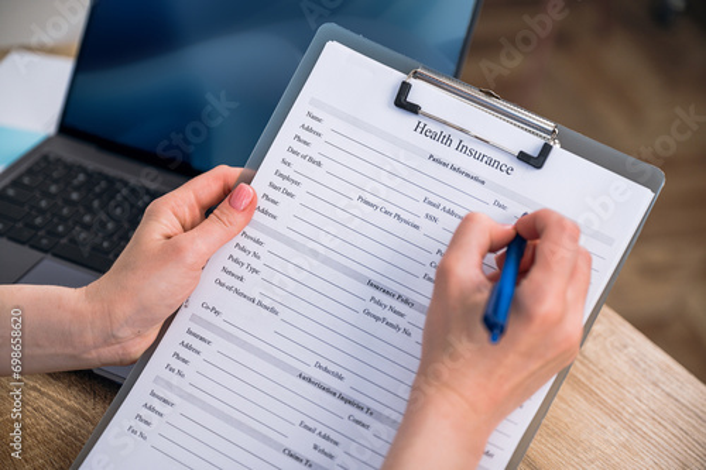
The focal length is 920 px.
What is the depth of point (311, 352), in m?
0.551
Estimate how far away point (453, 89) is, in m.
0.565
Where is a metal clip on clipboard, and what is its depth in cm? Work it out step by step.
Pixel: (486, 106)
Edge pixels: (404, 79), (559, 144)
Size in the image = √((559 - 404)² + (144 - 79)²) = 168 px
Actual size ≈ 10.3 cm
Depth = focal length × actual size / size in the image = 920 × 10.3 / 168 = 56.4 cm
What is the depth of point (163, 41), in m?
0.747
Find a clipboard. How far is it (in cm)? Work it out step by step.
Pixel: (500, 112)
Edge pixels: (318, 35), (627, 256)
Size in the image = √((627 - 318)² + (256 - 35)²) = 380 px
Actual size ≈ 23.1 cm
Depth = focal length × actual size / size in the image = 920 × 23.1 / 380 = 55.9 cm
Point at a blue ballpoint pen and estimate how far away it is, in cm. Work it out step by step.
Pixel: (504, 291)
Edge pixels: (490, 340), (520, 236)
Size in the image = √((520 - 490)² + (340 - 236)²) = 108 px
Actual size ≈ 5.7 cm
Depth = focal length × actual size / size in the image = 920 × 5.7 / 108 = 48.6 cm
